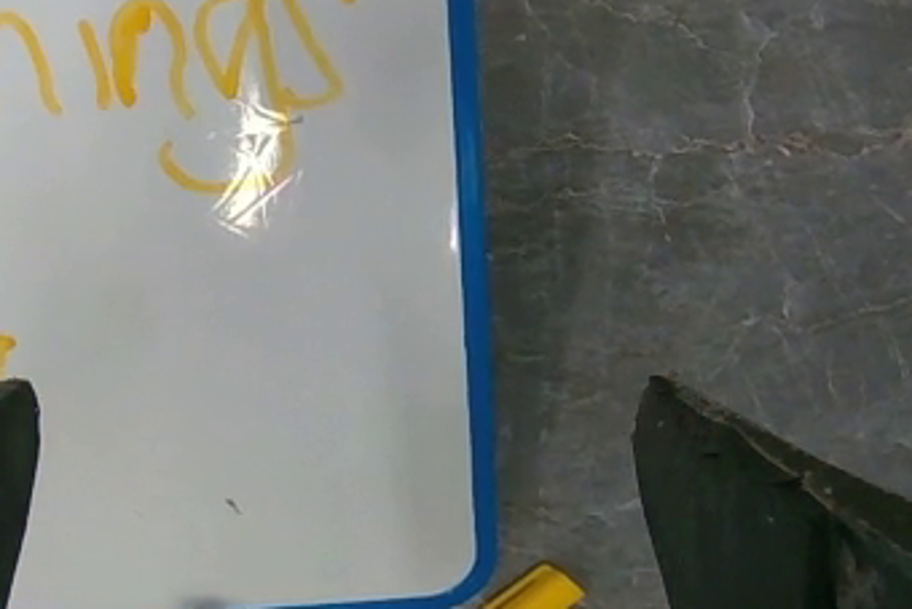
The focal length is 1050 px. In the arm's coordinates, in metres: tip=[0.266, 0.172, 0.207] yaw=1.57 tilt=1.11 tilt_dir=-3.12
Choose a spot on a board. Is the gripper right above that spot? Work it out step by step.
Board: at (105, 127)
Spot straight below the gripper: (362, 465)
Error right in the picture ~ -0.057 m
Error up in the picture ~ 0.075 m
Picture right, in the arm's axes = (cos(yaw), sin(yaw)) = (cos(1.57), sin(1.57)) = (0.001, 1.000)
Picture up, in the arm's axes = (-sin(yaw), cos(yaw)) = (-1.000, 0.001)
Move = error right * picture right + error up * picture up = -0.057 * (0.001, 1.000) + 0.075 * (-1.000, 0.001) = (-0.075, -0.057) m
Goal = tip + move = (0.266, 0.172) + (-0.075, -0.057) = (0.191, 0.115) m
Length of the move = sqrt((-0.075)**2 + (-0.057)**2) = 0.094 m
Lined up (within 0.02 m)? 0.094 >= 0.02, so no
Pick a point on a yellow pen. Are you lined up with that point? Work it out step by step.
Yellow pen: at (548, 591)
Spot straight below the gripper: (362, 465)
Error right in the picture ~ 0.055 m
Error up in the picture ~ -0.036 m
Picture right, in the arm's axes = (cos(yaw), sin(yaw)) = (cos(1.57), sin(1.57)) = (0.001, 1.000)
Picture up, in the arm's axes = (-sin(yaw), cos(yaw)) = (-1.000, 0.001)
Move = error right * picture right + error up * picture up = 0.055 * (0.001, 1.000) + (-0.036) * (-1.000, 0.001) = (0.036, 0.055) m
Goal = tip + move = (0.266, 0.172) + (0.036, 0.055) = (0.302, 0.227) m
Length of the move = sqrt(0.036**2 + 0.055**2) = 0.066 m
Lined up (within 0.02 m)? 0.066 >= 0.02, so no
